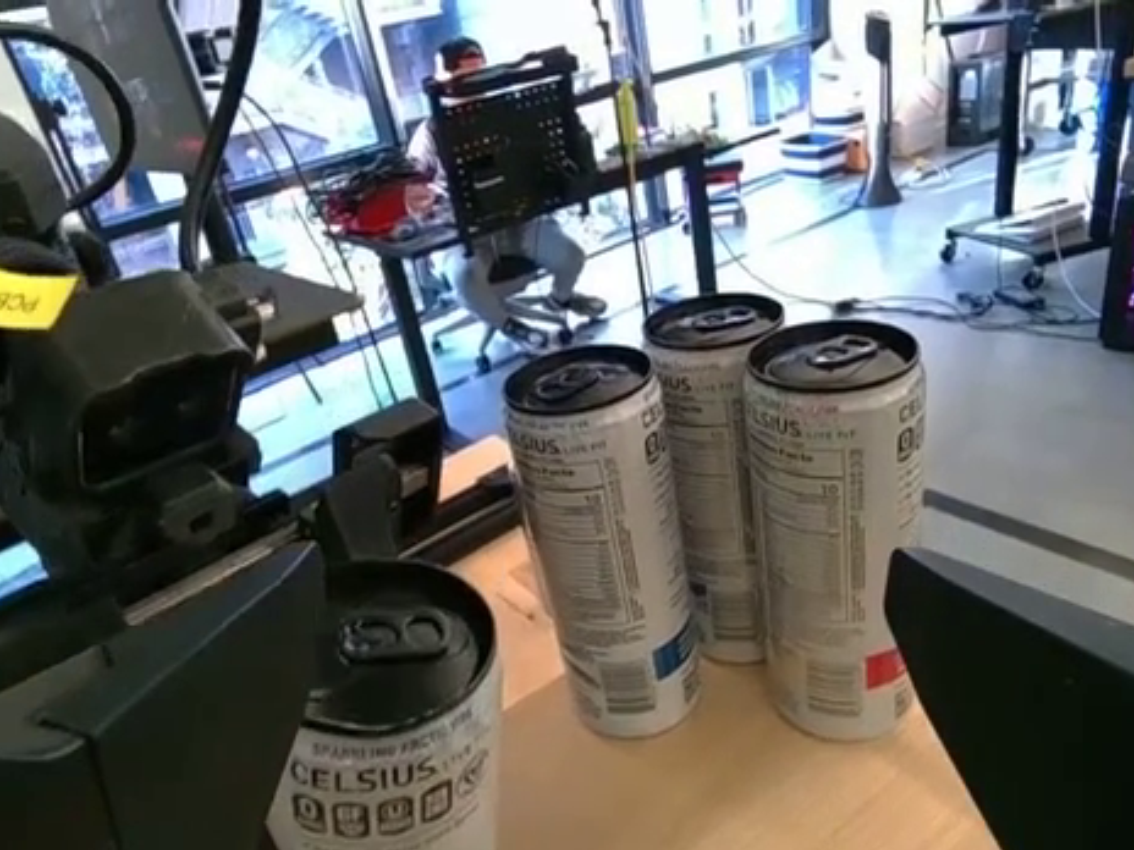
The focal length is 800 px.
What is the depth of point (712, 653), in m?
0.358
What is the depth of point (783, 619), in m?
0.297
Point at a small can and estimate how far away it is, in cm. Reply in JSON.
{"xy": [707, 330], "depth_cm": 30.5}
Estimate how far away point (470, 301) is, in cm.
326.1
